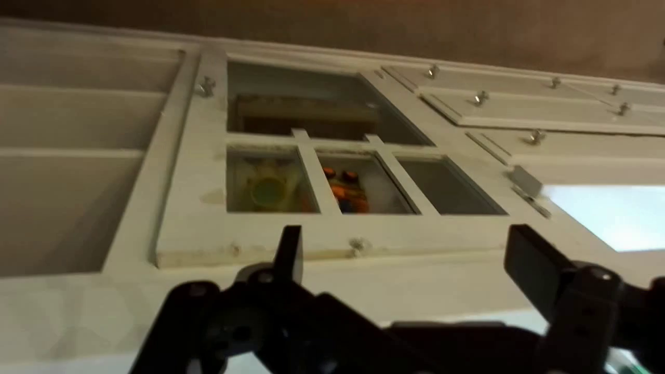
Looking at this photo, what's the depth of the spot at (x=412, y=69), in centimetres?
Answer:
120.6 centimetres.
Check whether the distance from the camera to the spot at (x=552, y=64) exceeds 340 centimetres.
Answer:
No.
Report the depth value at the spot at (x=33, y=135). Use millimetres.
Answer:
797 millimetres.
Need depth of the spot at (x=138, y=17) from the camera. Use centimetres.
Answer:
108.8 centimetres.
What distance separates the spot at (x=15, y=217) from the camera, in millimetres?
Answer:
571 millimetres.
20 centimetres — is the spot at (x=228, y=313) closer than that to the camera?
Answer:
Yes.
